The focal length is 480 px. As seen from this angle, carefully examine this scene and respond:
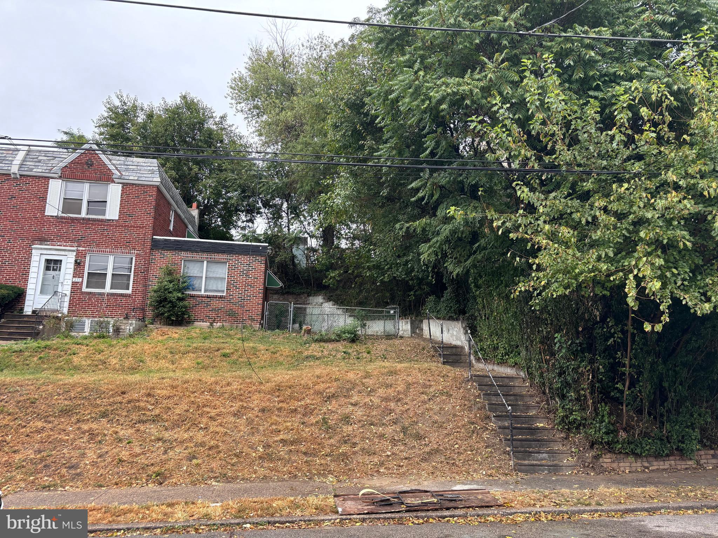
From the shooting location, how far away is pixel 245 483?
8.17 metres

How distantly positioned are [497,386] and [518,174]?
5.11 m

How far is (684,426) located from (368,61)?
17.7 meters

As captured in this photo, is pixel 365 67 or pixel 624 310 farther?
pixel 365 67

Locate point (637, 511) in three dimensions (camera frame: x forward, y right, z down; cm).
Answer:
(743, 431, 375)

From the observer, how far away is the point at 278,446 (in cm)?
925

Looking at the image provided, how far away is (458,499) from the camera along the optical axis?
7484mm

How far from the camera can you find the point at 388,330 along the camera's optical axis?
18.4 m

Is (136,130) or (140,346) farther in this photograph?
(136,130)

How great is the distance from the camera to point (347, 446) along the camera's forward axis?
375 inches

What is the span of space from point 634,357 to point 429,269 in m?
7.40

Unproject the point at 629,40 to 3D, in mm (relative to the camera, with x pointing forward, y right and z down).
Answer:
(9102, 5127, -4337)

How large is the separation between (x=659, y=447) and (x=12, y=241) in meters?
21.0

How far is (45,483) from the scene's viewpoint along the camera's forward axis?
7848 mm

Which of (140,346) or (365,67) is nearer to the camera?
(140,346)

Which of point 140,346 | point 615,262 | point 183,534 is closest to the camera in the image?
point 183,534

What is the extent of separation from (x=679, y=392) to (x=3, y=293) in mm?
20021

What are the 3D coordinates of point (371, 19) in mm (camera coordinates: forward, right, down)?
(19328, 514, -10029)

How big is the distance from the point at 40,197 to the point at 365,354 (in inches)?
536

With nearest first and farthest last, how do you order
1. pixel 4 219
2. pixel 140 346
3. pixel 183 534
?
pixel 183 534
pixel 140 346
pixel 4 219

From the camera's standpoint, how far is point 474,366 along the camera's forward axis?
1402cm

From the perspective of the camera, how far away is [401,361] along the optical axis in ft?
47.2

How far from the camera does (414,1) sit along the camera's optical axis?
13164 millimetres
